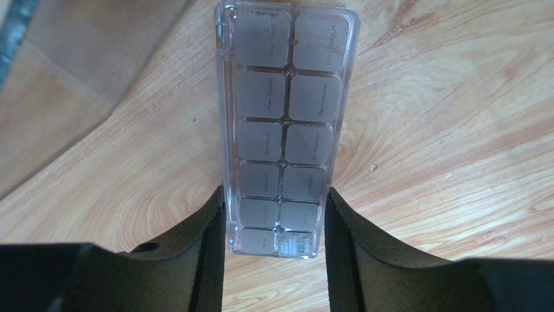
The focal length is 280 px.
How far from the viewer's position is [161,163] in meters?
0.15

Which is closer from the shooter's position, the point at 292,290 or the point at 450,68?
the point at 450,68

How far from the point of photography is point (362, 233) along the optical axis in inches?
3.47

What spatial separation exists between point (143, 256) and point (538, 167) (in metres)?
0.18

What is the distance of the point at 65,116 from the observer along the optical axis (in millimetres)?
134

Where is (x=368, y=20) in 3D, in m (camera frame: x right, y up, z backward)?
(0.034, 0.053, -0.108)

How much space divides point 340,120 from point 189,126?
0.232 ft

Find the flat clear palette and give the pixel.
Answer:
(280,130)

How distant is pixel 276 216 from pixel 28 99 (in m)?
0.13

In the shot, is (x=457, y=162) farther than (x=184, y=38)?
Yes

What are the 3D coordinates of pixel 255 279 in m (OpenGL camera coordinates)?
(-0.018, -0.084, -0.195)

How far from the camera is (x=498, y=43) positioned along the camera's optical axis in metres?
0.11

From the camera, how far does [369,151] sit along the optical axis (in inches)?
5.44

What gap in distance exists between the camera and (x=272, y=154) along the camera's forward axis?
12.7 cm

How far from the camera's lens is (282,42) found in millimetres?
103

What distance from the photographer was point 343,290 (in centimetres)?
9.4

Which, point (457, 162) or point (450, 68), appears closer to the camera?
point (450, 68)

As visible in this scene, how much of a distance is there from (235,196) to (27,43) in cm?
10.9
